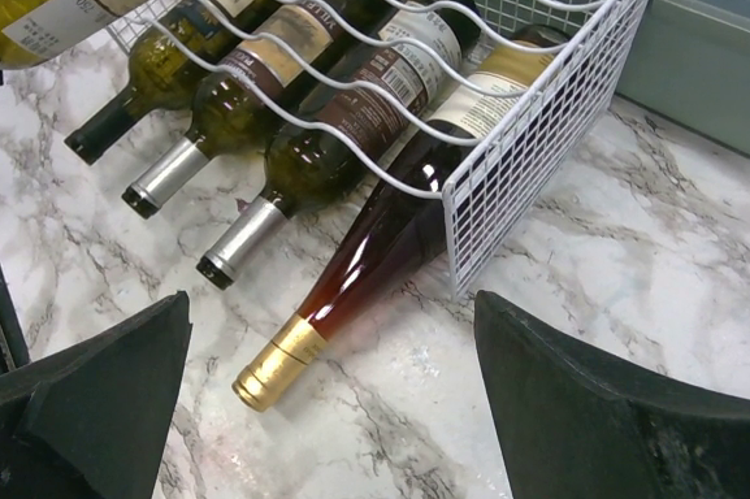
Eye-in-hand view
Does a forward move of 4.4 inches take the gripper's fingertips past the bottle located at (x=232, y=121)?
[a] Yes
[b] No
[b]
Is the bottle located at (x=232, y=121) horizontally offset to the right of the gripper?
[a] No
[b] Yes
[a]
